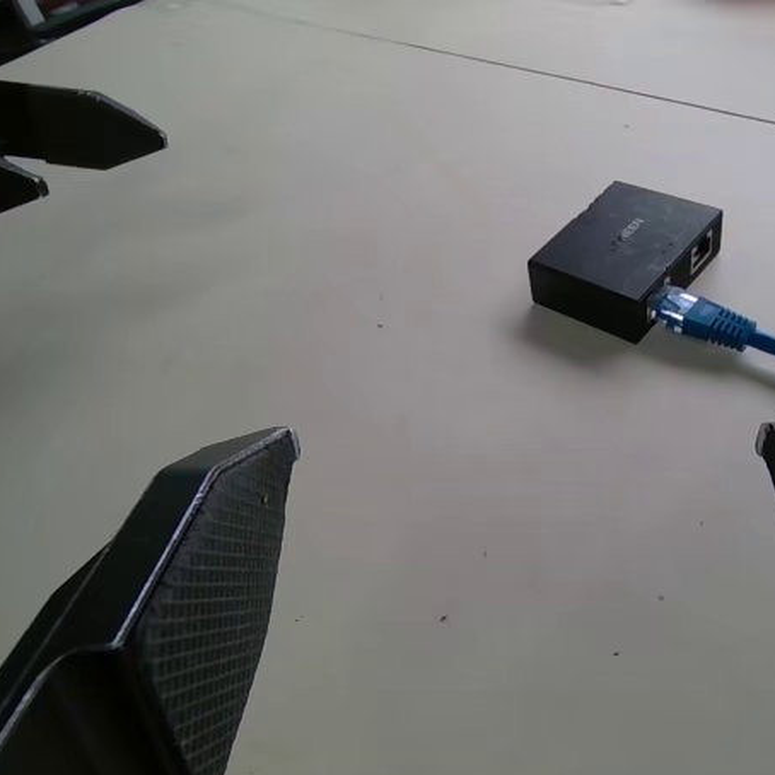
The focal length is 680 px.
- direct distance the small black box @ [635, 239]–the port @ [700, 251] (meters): 0.023
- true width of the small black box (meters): 0.058
